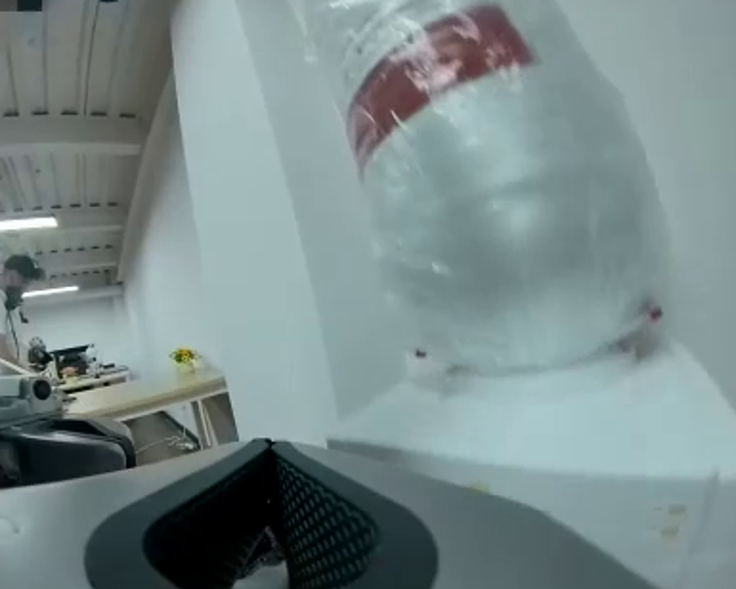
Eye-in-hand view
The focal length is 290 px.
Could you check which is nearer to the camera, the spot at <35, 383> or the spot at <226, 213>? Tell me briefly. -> The spot at <35, 383>, by the look of it.
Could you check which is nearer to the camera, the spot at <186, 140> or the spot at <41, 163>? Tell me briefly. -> The spot at <186, 140>, by the look of it.
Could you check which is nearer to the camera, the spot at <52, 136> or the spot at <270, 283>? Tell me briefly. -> The spot at <270, 283>, by the look of it.
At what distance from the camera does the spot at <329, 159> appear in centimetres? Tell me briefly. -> Roughly 66.5 centimetres.
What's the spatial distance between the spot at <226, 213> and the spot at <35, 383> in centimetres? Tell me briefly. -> Straight line: 67.7 centimetres.
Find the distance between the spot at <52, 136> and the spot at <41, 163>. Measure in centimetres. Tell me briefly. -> Looks like 77.2 centimetres.
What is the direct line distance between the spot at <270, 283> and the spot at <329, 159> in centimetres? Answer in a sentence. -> It's about 33.3 centimetres.
